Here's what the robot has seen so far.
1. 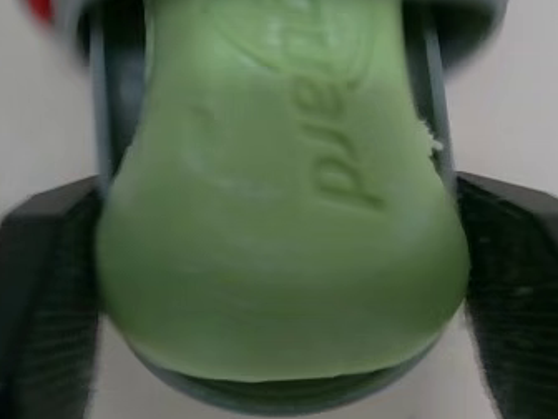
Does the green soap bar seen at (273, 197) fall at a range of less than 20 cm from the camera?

yes

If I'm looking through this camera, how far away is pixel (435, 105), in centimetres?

9.5 cm

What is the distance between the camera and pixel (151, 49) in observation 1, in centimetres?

8.2 cm

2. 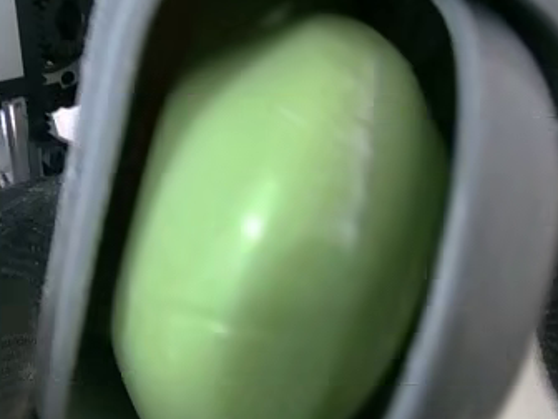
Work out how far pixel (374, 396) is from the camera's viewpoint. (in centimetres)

6.2 cm

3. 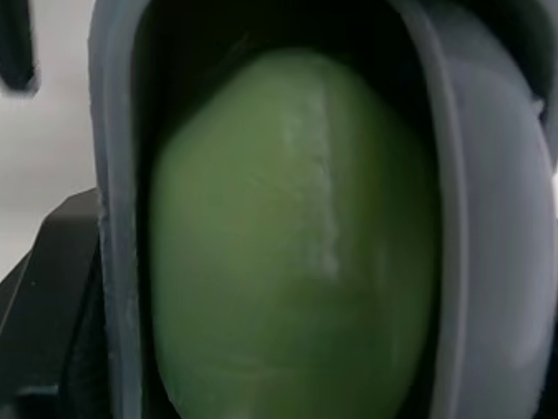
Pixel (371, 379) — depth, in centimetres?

5.9 cm

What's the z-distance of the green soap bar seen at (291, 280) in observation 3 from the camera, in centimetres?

5.4 cm

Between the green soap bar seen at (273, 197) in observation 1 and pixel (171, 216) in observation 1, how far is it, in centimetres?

1.2 cm

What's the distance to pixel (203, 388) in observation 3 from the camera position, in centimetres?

6.0 cm

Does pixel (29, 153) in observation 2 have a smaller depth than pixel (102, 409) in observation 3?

no

